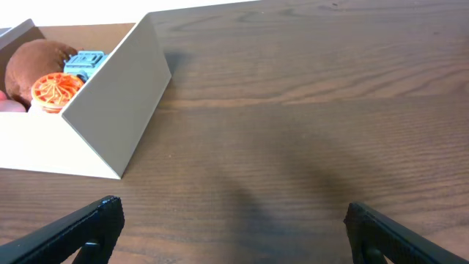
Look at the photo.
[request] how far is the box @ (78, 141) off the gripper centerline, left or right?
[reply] I'd say 138 millimetres left.
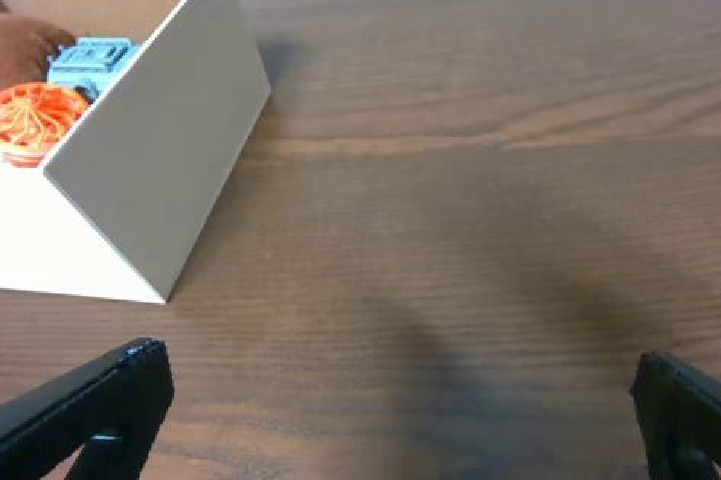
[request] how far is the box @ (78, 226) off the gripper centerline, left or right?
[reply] I'd say 138 millimetres left.
